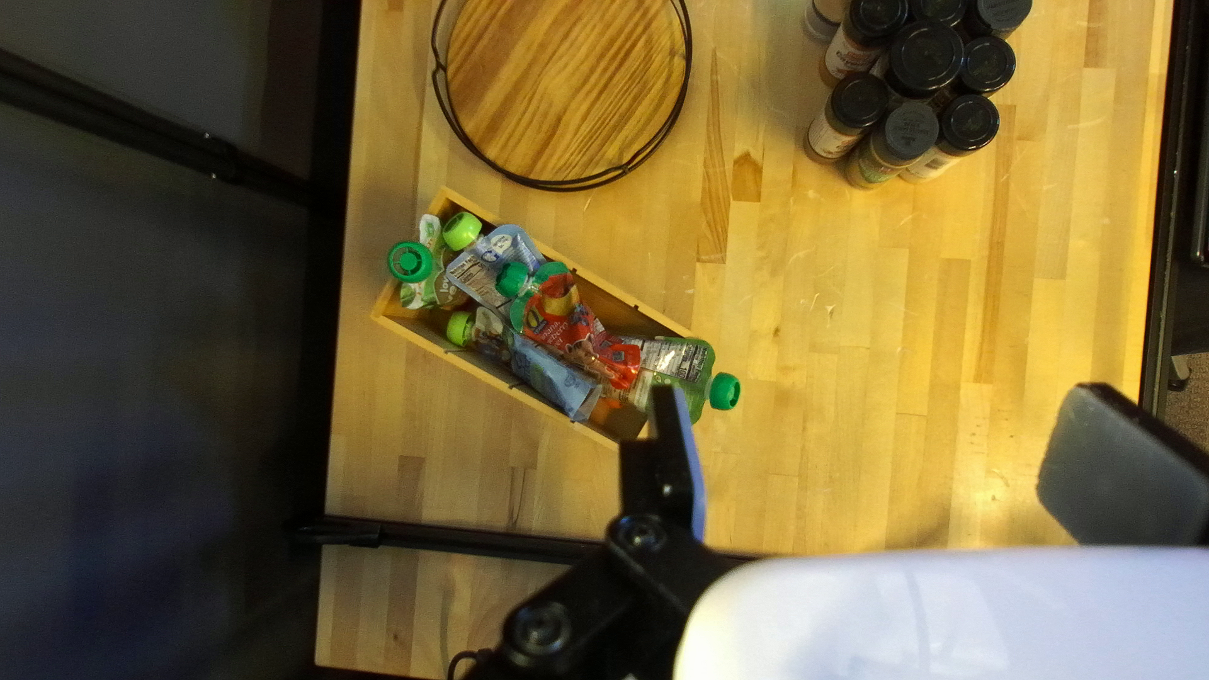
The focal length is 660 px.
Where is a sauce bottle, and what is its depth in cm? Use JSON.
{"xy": [858, 100], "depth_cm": 52.1}
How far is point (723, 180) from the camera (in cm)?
64.0
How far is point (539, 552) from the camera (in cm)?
64.3
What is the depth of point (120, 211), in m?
0.597
